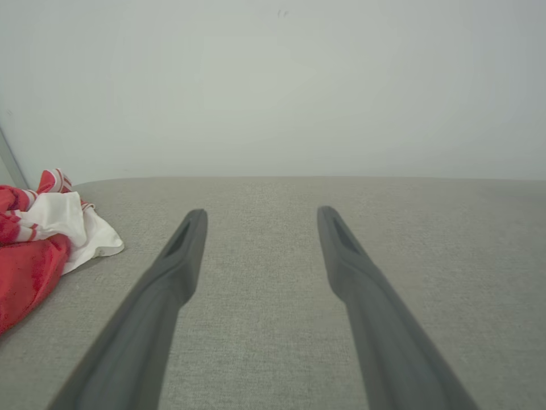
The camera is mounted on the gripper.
the surface at column 171, row 257 depth value (cm) ... 8.4
the surface at column 530, row 144 camera depth (cm) ... 61.5
more distant: the surface at column 58, row 379 or the surface at column 460, row 36 ... surface at column 460, row 36
more distant: the surface at column 23, row 391 or the surface at column 427, row 289 ... surface at column 427, row 289
